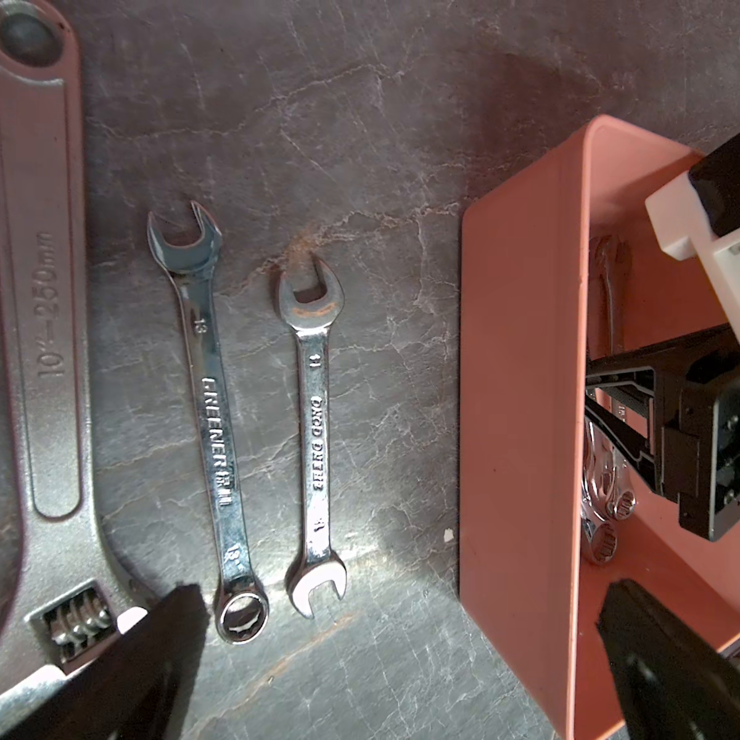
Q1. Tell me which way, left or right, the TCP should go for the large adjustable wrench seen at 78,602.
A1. Left!

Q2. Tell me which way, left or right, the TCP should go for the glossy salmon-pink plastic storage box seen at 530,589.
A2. Right!

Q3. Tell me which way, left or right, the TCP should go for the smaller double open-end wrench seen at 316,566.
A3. Left!

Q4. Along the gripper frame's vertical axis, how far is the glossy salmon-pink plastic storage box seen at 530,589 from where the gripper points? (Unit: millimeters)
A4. It's 70 mm down.

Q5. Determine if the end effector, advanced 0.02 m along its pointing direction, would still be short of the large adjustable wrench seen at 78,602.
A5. Yes

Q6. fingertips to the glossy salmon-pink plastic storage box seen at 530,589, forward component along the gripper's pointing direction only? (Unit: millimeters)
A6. Approx. 55 mm.

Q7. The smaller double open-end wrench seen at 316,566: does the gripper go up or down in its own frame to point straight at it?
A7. You'd move down.

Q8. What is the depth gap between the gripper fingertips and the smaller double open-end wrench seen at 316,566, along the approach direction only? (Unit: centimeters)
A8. Still 7.0 cm.

